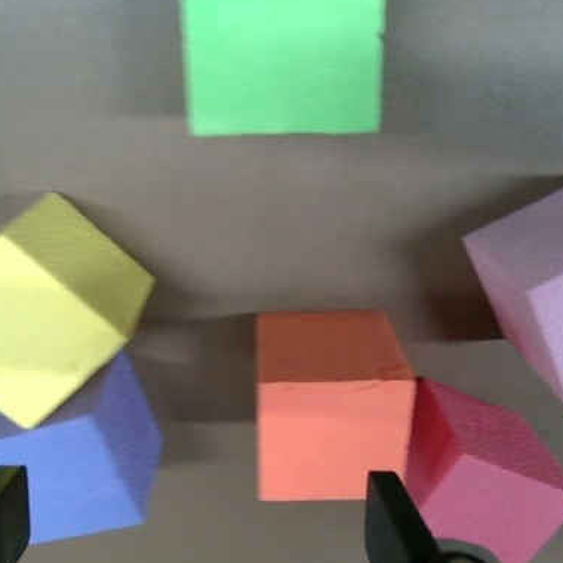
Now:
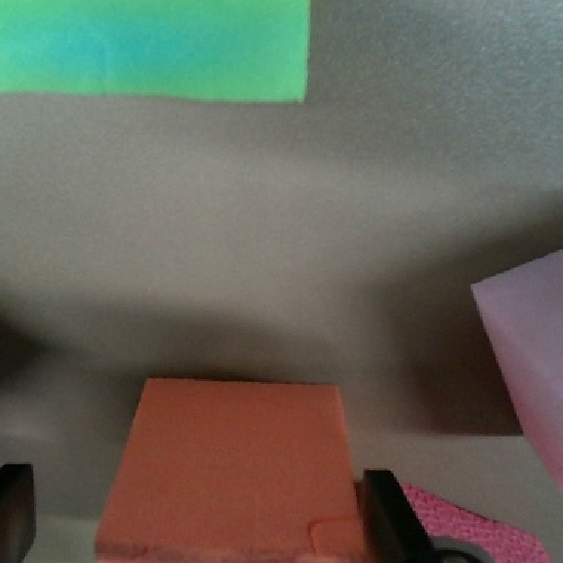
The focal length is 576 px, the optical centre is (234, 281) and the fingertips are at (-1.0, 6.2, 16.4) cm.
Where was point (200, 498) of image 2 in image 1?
[312, 363]
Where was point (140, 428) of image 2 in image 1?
[263, 335]
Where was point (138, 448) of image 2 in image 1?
[266, 344]
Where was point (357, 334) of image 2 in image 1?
[392, 274]
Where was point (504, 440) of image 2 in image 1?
[492, 343]
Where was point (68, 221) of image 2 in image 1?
[212, 212]
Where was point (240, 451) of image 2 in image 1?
[329, 342]
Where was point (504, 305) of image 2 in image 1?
[482, 245]
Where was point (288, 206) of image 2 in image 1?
[349, 194]
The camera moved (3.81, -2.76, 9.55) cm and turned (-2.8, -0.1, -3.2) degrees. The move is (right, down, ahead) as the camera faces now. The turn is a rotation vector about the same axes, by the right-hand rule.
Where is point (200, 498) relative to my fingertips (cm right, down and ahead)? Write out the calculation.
In image 1: (312, 363)
Lens distortion: small
Without the rotation = (312, 363) rotated by (2.8, 0.1, 3.2) degrees = (309, 339)
Shift in y = 339 - 498 = -159 px
Pixels from centre = 339 - 281 = 58 px
Depth = (focal length * move down - pixels from centre * move ahead) / shift = (576 * (-2.76) - 58 * 9.55) / (-159) = (-1589.76 - 553.9) / (-159) = -2143.66 / (-159) = 13.5 cm
Right of the camera = (x - centre x) * depth / focal length = (200 - 234) * 13.5 / 576 = -0.8 cm
Down from the camera = (y - centre y) * depth / focal length = (498 - 281) * 13.5 / 576 = 5.1 cm
Offset = (right, down, depth) - fingertips = (-0.8, 5.1, 13.5) - (-1.0, 6.2, 16.4) = (0.2, -1.1, -2.9) cm
Would closing now pinch that exact spot? maybe
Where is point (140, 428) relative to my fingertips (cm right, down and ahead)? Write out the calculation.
In image 1: (263, 335)
Lens distortion: small
Without the rotation = (263, 335) rotated by (2.8, 0.1, 3.2) degrees = (262, 308)
Shift in x = 262 - 140 = 122 px
Pixels from centre = 262 - 234 = 28 px
Depth = (focal length * move right - pixels from centre * move ahead) / shift = (576 * 3.81 - 28 * 9.55) / 122 = (2194.56 - 267.4) / 122 = 1927.16 / 122 = 15.8 cm
Right of the camera = (x - centre x) * depth / focal length = (140 - 234) * 15.8 / 576 = -2.6 cm
Down from the camera = (y - centre y) * depth / focal length = (428 - 281) * 15.8 / 576 = 4.0 cm
Offset = (right, down, depth) - fingertips = (-2.6, 4.0, 15.8) - (-1.0, 6.2, 16.4) = (-1.6, -2.2, -0.6) cm
Would closing now pinch that exact spot? no
